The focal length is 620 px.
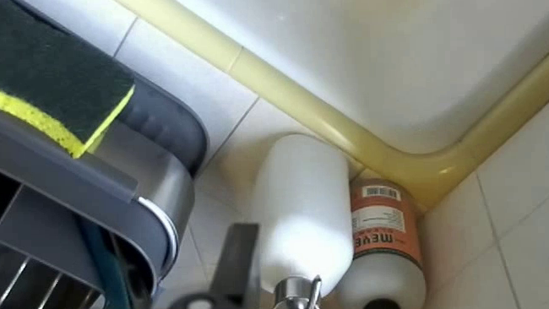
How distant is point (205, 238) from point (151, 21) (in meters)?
0.21

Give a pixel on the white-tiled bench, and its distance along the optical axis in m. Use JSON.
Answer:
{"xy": [187, 78], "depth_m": 0.495}

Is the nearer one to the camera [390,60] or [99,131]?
[99,131]

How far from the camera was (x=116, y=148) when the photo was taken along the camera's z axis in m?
0.43

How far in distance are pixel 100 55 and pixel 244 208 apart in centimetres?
19.7

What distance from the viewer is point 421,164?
20.78 inches

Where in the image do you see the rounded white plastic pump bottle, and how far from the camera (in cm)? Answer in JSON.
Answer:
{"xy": [306, 204], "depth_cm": 42.0}

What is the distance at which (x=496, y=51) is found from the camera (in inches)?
19.63

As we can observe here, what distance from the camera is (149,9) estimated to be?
1.554 ft

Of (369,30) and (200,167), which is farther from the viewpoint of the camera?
(369,30)

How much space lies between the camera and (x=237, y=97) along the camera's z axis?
50.1cm

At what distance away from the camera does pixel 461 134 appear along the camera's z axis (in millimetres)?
520

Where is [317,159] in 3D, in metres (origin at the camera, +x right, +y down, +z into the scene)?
(0.033, 0.004, 0.481)

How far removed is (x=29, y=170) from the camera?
1.219 feet

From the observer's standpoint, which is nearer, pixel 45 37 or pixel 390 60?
pixel 45 37

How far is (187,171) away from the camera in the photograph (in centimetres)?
46.8

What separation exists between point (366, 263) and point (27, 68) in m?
0.26

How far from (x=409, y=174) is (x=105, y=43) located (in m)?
0.27

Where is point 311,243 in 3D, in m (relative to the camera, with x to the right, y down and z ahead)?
(0.024, 0.058, 0.402)
